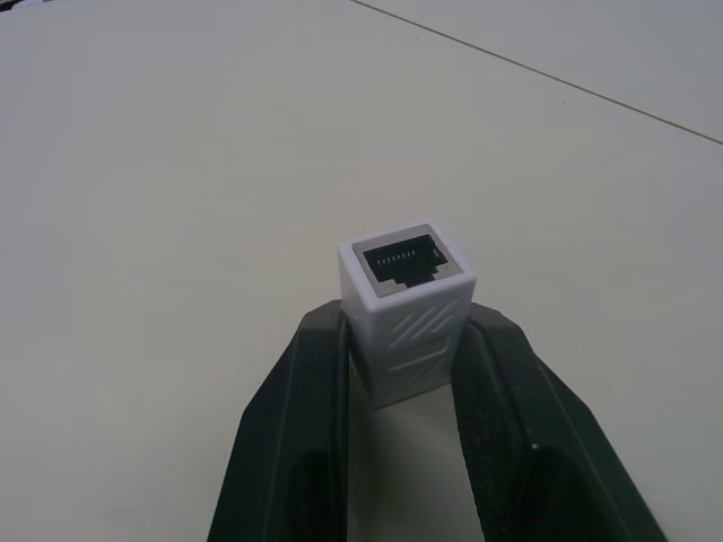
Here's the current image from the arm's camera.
### what depth is the white coupler at (407, 306) at
Roughly 7.4 cm

### What depth does the camera see the spot at (462, 416) at?
Roughly 8.2 cm

### How far apart are the spot at (400, 519) and the spot at (462, 416) in real space, point to point?
Roughly 2.2 cm

